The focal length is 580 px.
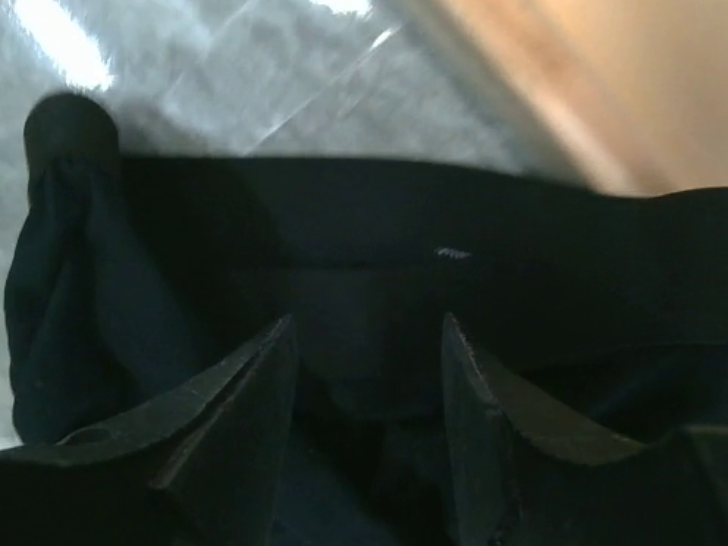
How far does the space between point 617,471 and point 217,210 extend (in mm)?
182

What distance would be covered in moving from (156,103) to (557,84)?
133 millimetres

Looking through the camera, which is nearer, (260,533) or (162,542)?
(162,542)

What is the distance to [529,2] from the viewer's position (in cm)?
14.2

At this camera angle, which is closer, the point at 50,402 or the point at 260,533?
the point at 260,533

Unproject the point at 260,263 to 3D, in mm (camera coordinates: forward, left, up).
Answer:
(206, 37, 3)

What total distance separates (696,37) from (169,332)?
7.58 inches

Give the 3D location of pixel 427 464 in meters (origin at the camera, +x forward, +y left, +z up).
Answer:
(0.206, -0.023, -0.068)

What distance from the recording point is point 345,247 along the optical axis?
0.663ft

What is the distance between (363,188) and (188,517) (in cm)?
14.1

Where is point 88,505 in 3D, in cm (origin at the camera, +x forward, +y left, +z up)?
(5.2, 2.4, -2.1)

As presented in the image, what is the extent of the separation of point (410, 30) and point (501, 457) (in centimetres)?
15.9

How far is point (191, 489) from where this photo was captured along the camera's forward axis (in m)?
0.074

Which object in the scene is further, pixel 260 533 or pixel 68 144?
pixel 68 144

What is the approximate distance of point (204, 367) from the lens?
178 millimetres

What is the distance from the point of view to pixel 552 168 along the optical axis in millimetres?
181

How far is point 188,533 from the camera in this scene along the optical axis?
0.074 metres

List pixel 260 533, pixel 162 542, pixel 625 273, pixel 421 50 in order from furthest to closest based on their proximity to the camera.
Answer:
pixel 421 50 > pixel 625 273 > pixel 260 533 > pixel 162 542

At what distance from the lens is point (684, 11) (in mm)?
180

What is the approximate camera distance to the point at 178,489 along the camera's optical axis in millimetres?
69

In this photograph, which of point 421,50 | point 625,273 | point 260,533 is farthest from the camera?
point 421,50

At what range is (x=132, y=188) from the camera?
203mm

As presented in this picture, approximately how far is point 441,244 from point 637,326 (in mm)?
67
